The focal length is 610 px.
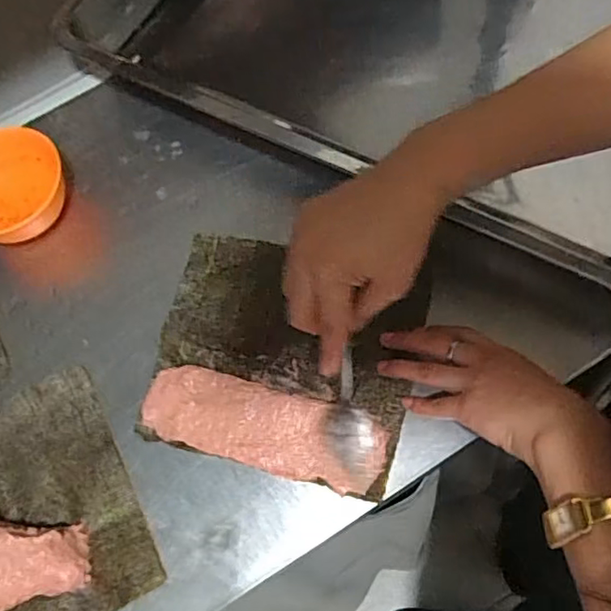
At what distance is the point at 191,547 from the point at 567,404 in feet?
0.901

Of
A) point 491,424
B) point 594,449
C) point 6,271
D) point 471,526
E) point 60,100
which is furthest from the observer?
point 471,526

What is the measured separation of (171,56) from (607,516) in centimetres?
62.4

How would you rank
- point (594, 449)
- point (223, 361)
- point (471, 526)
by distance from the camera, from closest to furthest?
point (594, 449) < point (223, 361) < point (471, 526)

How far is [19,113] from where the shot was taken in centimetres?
62.7

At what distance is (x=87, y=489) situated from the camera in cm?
45.3

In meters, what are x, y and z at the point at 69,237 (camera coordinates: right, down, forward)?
(-0.209, -0.058, 0.556)

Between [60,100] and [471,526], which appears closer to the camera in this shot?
[60,100]

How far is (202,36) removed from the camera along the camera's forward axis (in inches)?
27.41

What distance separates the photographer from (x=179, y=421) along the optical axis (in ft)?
1.508

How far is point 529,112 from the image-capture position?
34.7cm

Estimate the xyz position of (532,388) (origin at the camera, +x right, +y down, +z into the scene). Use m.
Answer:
(0.139, 0.051, 0.364)

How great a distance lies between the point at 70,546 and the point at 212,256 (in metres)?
0.250

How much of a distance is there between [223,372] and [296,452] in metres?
0.089

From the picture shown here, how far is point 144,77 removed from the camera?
1.891ft

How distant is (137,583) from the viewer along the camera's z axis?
41.2 centimetres

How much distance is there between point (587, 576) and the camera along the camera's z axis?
280 mm

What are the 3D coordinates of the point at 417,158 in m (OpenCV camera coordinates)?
(0.066, -0.085, 0.365)

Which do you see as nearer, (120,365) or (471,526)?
(120,365)

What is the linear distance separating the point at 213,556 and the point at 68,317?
23.7 centimetres

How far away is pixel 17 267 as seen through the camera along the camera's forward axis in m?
0.545

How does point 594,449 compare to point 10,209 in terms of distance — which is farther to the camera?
point 10,209

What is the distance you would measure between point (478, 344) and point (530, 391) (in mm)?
63
